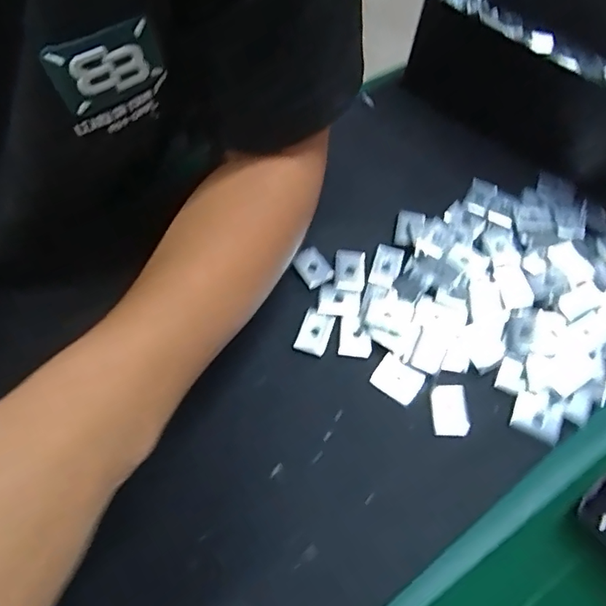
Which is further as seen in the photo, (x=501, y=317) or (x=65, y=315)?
(x=501, y=317)

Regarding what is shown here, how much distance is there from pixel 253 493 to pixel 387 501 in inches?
2.92

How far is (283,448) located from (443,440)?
9.4cm

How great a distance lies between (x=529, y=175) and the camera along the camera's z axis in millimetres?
402

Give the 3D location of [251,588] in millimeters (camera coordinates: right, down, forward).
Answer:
(-26, 143, 252)

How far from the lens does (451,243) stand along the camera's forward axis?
352mm

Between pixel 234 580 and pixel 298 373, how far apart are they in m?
0.117

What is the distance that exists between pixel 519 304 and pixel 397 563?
7.02 inches

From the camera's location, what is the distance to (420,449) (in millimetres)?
295

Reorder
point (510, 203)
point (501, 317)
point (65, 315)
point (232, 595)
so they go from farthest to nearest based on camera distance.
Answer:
1. point (510, 203)
2. point (501, 317)
3. point (65, 315)
4. point (232, 595)

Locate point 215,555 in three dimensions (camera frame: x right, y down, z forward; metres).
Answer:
(-0.045, 0.130, 0.257)

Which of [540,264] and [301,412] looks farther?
[540,264]

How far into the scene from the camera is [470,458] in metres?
0.296

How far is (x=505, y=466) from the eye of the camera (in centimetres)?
29.5

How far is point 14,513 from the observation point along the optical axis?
15.8 cm

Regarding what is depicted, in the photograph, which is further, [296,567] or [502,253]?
[502,253]

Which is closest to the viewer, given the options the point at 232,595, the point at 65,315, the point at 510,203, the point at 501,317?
the point at 232,595

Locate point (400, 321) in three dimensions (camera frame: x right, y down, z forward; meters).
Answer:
(0.061, 0.012, 0.317)

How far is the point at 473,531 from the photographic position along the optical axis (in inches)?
11.14

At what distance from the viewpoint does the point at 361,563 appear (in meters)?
0.263

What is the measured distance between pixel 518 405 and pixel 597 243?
153mm

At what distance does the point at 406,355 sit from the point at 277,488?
11.3 centimetres

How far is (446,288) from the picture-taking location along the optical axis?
331 millimetres
